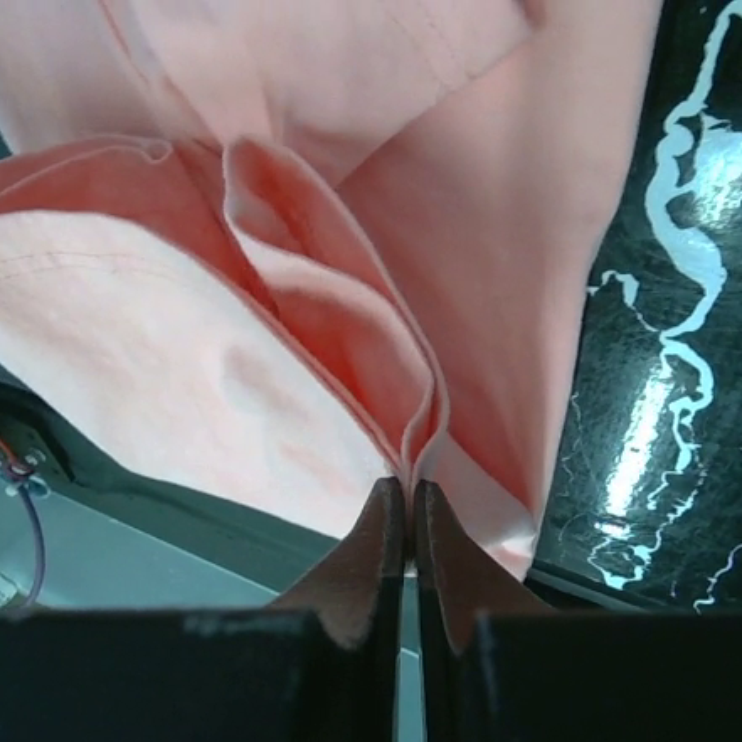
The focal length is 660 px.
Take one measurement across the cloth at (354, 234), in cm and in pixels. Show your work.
True span: about 17.6 cm
Edge pixels: (10, 157), (585, 287)
Span in pixels = sqrt((585 - 10)^2 + (287 - 157)^2) = 590 px
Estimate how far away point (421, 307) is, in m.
0.213
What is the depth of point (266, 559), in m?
0.441
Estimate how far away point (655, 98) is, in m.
0.150
